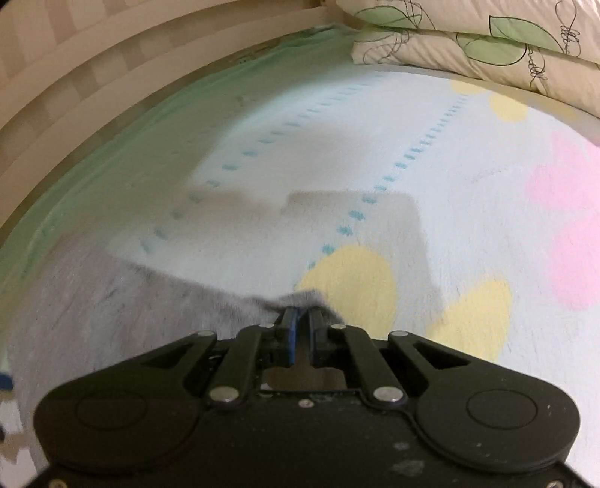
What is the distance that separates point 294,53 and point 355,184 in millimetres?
589

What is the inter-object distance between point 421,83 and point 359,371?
1.425ft

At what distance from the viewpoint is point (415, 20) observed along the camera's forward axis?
1.064 ft

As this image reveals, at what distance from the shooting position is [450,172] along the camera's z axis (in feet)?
0.689

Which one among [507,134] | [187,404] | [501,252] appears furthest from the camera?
[507,134]

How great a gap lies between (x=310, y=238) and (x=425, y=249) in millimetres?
78

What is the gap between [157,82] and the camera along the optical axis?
43.8 centimetres

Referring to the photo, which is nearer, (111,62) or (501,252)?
(501,252)

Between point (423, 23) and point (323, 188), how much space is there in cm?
38.9

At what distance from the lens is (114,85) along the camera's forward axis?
1.218 ft

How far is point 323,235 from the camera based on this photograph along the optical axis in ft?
0.627

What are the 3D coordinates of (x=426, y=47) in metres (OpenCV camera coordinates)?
(0.205, -0.347, 0.356)

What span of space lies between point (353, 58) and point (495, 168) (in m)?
0.402

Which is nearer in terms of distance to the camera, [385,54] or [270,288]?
[270,288]

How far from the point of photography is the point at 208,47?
19.13 inches

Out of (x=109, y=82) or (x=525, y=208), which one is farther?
(x=109, y=82)

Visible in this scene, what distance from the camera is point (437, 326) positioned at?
0.135 meters

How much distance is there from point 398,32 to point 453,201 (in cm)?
39.9

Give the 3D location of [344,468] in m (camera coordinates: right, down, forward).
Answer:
(0.006, 0.038, 0.037)

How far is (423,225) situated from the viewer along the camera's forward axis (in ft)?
0.591

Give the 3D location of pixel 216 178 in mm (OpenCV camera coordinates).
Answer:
(-93, -73, 268)

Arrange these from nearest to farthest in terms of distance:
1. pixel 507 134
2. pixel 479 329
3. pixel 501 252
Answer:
pixel 479 329, pixel 501 252, pixel 507 134

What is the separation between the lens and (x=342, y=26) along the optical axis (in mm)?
700
